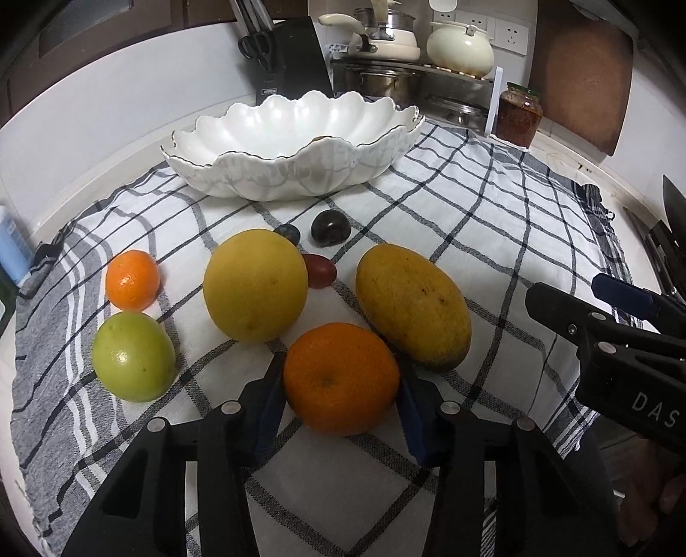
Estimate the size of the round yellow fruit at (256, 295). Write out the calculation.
Real span ~ 5.6 cm
Opposite edges: (250, 229), (261, 343)
Span in pixels = sqrt((261 - 250)**2 + (343 - 229)**2) = 115 px
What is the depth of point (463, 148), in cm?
34.0
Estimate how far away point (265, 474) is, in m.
0.096
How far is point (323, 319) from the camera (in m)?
0.151
